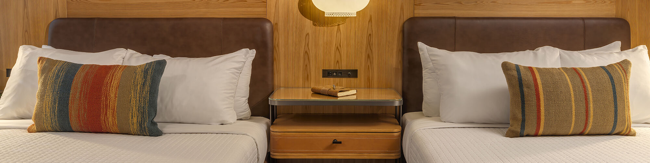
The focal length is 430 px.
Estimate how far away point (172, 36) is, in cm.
303.4
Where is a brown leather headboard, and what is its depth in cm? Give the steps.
Position in the image: (497, 40)
Endpoints: (403, 54), (626, 22)
Size in the image = sqrt((626 - 403)**2 + (54 - 22)**2) = 225 px
Real size ~ 155.1 cm
Distance = focal length * real size / size in the image = 430 * 155.1 / 225 = 296.4 cm
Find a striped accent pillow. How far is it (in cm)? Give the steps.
Position in the image: (97, 98)
Endpoints: (36, 98), (157, 97)
Size in the image = sqrt((157 - 36)**2 + (98 - 97)**2) = 121 px
Real size ~ 62.2 cm
Distance = focal length * real size / size in the image = 430 * 62.2 / 121 = 221.0 cm
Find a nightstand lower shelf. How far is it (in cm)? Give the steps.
Position in the image: (335, 136)
Endpoints: (271, 136), (400, 136)
Size in the image = 400 - 271 = 129 px
Real size ~ 79.0 cm
Distance = focal length * real size / size in the image = 430 * 79.0 / 129 = 263.3 cm
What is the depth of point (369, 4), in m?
3.12
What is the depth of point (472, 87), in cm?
248.7
